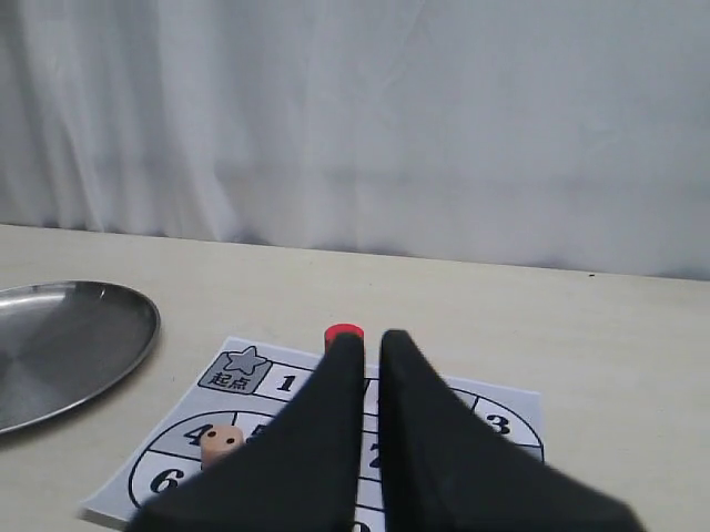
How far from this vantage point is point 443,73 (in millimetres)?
653

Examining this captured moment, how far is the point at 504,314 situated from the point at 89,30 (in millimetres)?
621

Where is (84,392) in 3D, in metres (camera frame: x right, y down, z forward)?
(-0.231, 0.127, 0.474)

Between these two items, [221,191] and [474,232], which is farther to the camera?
[221,191]

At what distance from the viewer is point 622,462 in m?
0.404

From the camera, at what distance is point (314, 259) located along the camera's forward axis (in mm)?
731

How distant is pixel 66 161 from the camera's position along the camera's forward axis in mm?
782

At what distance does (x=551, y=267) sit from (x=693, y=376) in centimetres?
23.6

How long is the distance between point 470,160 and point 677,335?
0.295 metres

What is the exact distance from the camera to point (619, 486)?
38.4 centimetres

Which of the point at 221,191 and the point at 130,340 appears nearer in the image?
the point at 130,340

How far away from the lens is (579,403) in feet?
1.522

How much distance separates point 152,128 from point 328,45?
0.268 m

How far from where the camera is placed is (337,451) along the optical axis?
0.070 metres

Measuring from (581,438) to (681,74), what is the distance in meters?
0.419

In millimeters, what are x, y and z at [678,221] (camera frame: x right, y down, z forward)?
(388, -28, 660)

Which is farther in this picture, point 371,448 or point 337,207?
point 337,207

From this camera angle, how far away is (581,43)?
2.003 feet

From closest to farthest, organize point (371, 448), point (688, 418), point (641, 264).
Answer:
point (371, 448) < point (688, 418) < point (641, 264)

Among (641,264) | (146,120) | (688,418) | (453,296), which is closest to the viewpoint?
(688,418)

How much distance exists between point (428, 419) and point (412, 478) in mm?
13

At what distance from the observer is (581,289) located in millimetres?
657

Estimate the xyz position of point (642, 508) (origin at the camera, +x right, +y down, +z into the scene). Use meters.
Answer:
(0.193, 0.176, 0.367)
